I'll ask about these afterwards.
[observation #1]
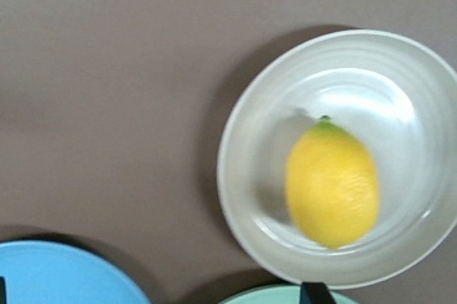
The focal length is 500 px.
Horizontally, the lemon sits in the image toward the right.
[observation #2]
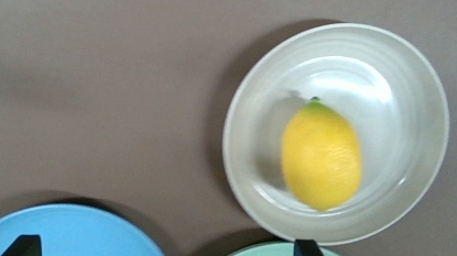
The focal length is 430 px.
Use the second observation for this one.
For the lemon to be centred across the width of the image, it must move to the left.
